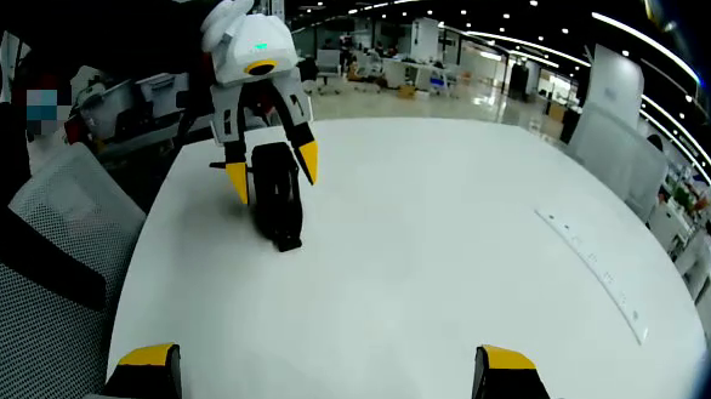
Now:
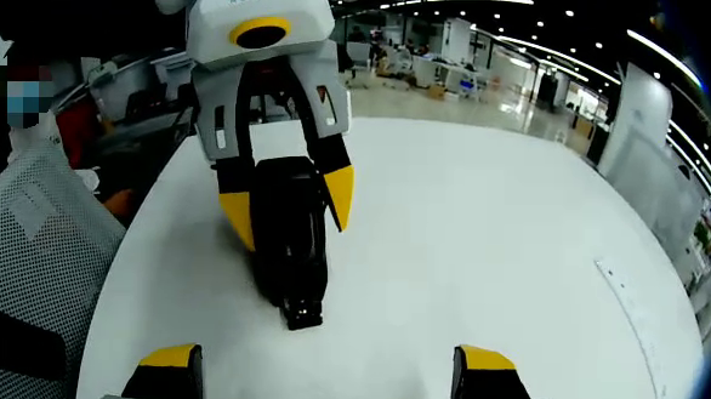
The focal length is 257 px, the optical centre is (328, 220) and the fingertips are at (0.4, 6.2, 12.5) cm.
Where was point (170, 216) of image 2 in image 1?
[183, 200]
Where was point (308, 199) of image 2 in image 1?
[287, 161]
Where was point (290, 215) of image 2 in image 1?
[276, 168]
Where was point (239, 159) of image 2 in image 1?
[239, 142]
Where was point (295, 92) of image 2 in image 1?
[276, 100]
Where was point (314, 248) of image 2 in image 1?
[292, 193]
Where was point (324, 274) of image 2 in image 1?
[301, 212]
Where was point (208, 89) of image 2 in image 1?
[220, 99]
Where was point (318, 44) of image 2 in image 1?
[290, 70]
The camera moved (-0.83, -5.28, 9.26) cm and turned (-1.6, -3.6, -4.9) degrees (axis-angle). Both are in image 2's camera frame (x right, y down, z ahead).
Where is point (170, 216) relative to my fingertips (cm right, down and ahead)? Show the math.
Match in image 1: (183, 200)
Lens distortion: large, but it has little effect on this depth
Without the rotation = (183, 200) rotated by (1.6, 3.6, 4.9) degrees = (206, 182)
Shift in x = 206 - 170 = 36 px
Pixels from centre = 206 - 328 = -122 px
Depth = (focal length · move right - pixels from centre · move ahead) / shift = (257 · (-0.83) - (-122) · 9.26) / 36 = (-213.31 - (-1129.72)) / 36 = 916.41 / 36 = 25.5 cm
Right of the camera ≈ -18.1 cm
Down from the camera ≈ -0.5 cm
From the fingertips = (right, down, depth) - fingertips = (-18.1, -0.5, 25.5) - (0.4, 6.2, 12.5) = (-18.5, -6.7, 13.0) cm
Between the fingers? no
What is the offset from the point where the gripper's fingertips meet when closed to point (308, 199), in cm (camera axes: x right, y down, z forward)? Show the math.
Match in image 1: (287, 161)
Lens distortion: small
Without the rotation = (287, 161) rotated by (1.6, 3.6, 4.9) degrees = (309, 151)
Shift in y = 151 - 199 = -48 px
Pixels from centre = 151 - 220 = -69 px
Depth = (focal length · move down - pixels from centre · move ahead) / shift = (257 · (-5.28) - (-69) · 9.26) / (-48) = (-1356.96 - (-638.94)) / (-48) = -718.02 / (-48) = 15.0 cm
Right of the camera = (x - centre x) · depth / focal length = (308 - 328) · 15.0 / 257 = -1.2 cm
Down from the camera = (y - centre y) · depth / focal length = (199 - 220) · 15.0 / 257 = -1.2 cm
From the fingertips = (right, down, depth) - fingertips = (-1.2, -1.2, 15.0) - (0.4, 6.2, 12.5) = (-1.6, -7.4, 2.5) cm
Between the fingers? no
